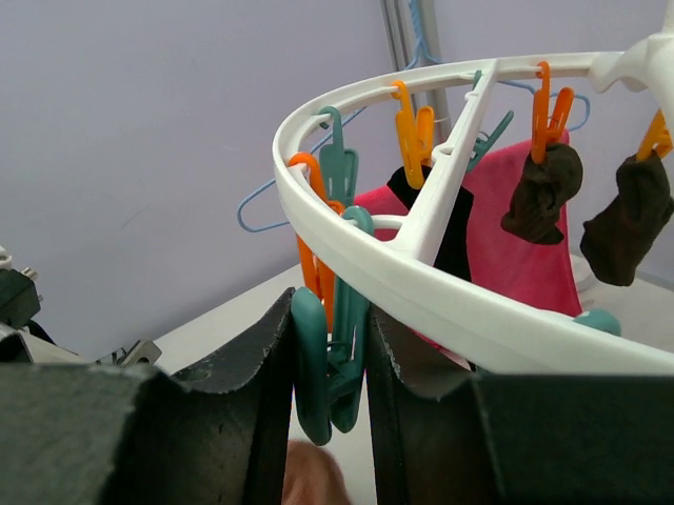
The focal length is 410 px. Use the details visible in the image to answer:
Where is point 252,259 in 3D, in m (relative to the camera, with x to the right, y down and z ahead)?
(-0.175, 0.015, 0.838)

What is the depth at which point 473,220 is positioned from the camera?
1.443 ft

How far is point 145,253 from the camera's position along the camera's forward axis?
2.426ft

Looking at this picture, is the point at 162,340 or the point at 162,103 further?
the point at 162,340

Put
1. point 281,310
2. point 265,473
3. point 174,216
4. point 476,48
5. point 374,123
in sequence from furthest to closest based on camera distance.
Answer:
point 374,123 → point 174,216 → point 476,48 → point 281,310 → point 265,473

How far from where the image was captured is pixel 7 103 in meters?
0.580

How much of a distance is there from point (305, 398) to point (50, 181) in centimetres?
69.5

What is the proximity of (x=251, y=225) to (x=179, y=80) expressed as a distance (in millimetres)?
284

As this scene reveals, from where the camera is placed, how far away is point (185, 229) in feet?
2.484

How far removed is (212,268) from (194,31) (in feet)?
1.365

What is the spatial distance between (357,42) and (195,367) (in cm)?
81.6

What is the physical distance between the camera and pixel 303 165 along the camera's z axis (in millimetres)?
150

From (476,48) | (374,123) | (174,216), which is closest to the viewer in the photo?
(476,48)

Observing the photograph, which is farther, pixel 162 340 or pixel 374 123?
pixel 374 123

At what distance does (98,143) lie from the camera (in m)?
0.647

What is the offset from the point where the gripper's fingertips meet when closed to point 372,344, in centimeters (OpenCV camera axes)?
(1.2, 0.6, -4.1)

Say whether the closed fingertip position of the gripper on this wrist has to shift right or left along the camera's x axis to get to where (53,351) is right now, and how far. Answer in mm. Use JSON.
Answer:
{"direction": "left", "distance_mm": 108}

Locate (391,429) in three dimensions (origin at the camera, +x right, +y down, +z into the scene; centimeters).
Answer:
(0.9, 3.1, 7.2)

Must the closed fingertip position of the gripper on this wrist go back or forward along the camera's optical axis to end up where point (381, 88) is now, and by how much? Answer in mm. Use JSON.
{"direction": "forward", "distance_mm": 78}

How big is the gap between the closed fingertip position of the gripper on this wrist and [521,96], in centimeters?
61.3

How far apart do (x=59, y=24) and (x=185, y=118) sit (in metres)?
0.202

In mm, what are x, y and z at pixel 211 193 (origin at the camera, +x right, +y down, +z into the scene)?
(-234, -108, 755)

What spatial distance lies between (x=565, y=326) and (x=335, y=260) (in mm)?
63

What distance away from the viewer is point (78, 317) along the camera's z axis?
2.379 feet

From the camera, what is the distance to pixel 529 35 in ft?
1.869

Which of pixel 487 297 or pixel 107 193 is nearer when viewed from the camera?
pixel 487 297

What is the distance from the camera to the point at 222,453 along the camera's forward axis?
58 millimetres
